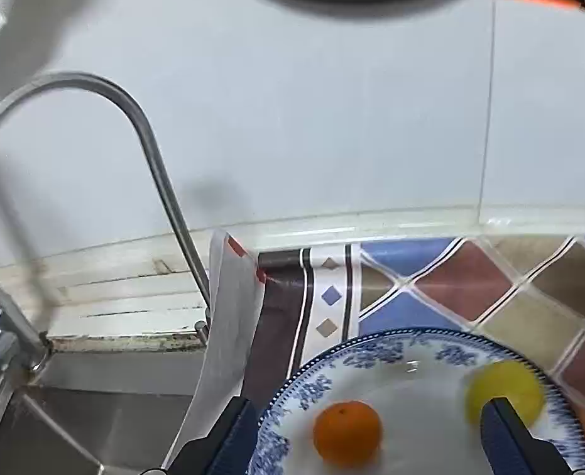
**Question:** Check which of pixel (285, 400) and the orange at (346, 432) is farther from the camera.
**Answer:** pixel (285, 400)

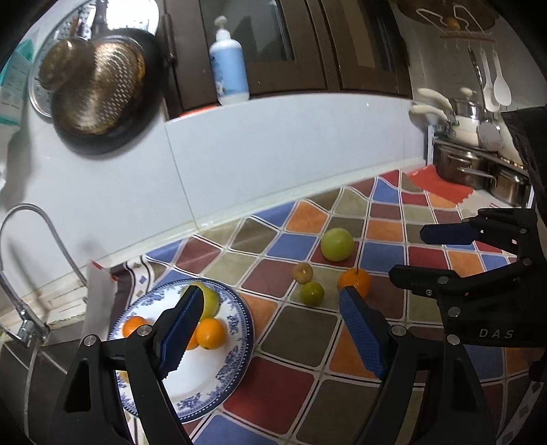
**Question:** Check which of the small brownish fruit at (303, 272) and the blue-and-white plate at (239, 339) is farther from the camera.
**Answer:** small brownish fruit

